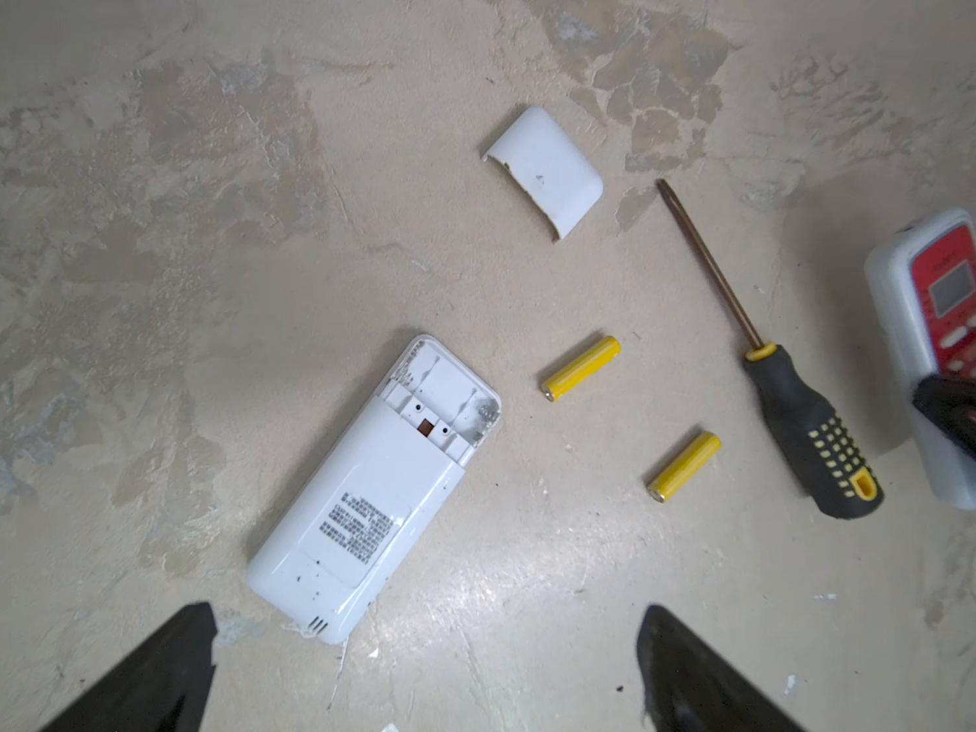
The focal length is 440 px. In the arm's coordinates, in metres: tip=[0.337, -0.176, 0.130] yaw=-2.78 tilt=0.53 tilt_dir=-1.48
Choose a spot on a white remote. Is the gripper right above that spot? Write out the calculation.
White remote: pixel (373, 490)
Spot straight below the gripper: (383, 513)
Offset right in the picture ~ -0.005 m
Offset up in the picture ~ 0.010 m
Picture right, in the arm's axes = (cos(yaw), sin(yaw)) = (cos(-2.78), sin(-2.78)) = (-0.935, -0.354)
Picture up, in the arm's axes = (-sin(yaw), cos(yaw)) = (0.354, -0.935)
Move = offset right * picture right + offset up * picture up = -0.005 * (-0.935, -0.354) + 0.010 * (0.354, -0.935) = (0.008, -0.008) m
Target = tip + move = (0.337, -0.176) + (0.008, -0.008) = (0.345, -0.184) m
Distance to move = sqrt(0.008**2 + (-0.008)**2) = 0.011 m
Lined up (within 0.02 m)? 0.011 < 0.02, so yes
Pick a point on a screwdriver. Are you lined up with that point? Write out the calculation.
Screwdriver: pixel (805, 421)
Spot straight below the gripper: (383, 513)
Offset right in the picture ~ 0.213 m
Offset up in the picture ~ 0.035 m
Picture right, in the arm's axes = (cos(yaw), sin(yaw)) = (cos(-2.78), sin(-2.78)) = (-0.935, -0.354)
Picture up, in the arm's axes = (-sin(yaw), cos(yaw)) = (0.354, -0.935)
Move = offset right * picture right + offset up * picture up = 0.213 * (-0.935, -0.354) + 0.035 * (0.354, -0.935) = (-0.187, -0.108) m
Target = tip + move = (0.337, -0.176) + (-0.187, -0.108) = (0.150, -0.284) m
Distance to move = sqrt((-0.187)**2 + (-0.108)**2) = 0.216 m
Lined up (within 0.02 m)? 0.216 >= 0.02, so no
